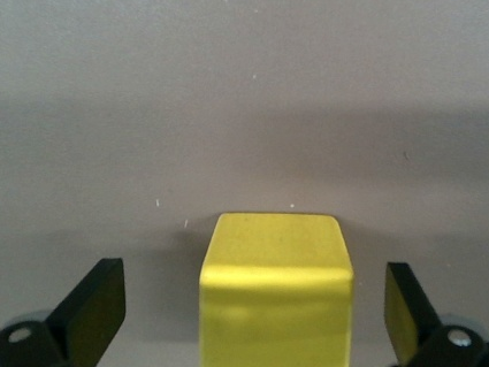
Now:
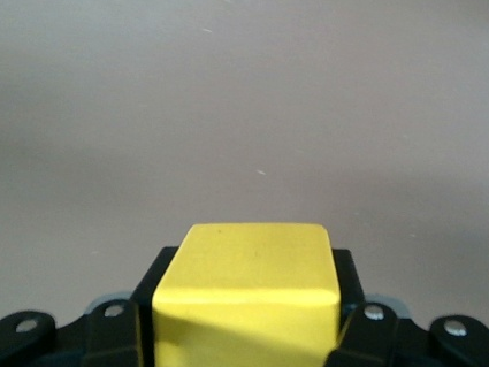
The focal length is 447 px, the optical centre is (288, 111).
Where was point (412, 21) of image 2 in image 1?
out of view
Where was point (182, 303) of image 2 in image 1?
moved
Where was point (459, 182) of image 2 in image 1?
[374, 90]
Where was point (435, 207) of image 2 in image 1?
[330, 159]
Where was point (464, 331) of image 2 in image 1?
on the gripper
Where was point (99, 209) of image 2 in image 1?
out of view
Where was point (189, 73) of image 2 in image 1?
out of view
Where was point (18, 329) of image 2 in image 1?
on the gripper
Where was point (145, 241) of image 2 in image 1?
out of view
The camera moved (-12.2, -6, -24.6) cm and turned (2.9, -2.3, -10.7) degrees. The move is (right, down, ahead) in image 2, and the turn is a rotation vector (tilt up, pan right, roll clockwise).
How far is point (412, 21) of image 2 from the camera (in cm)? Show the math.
Same point in image 1: out of view, so can't triangulate
Estimated depth ≈ 41.3 cm
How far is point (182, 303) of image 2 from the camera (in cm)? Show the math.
Same point in image 1: it moved, so can't triangulate
Estimated depth ≈ 12.0 cm
